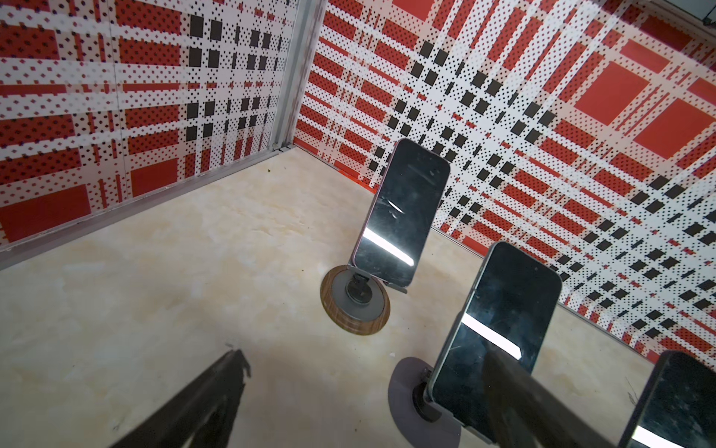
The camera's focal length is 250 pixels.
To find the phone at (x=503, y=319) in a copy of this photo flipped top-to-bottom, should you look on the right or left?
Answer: Right.
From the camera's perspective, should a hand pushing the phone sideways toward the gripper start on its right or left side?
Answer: Right.
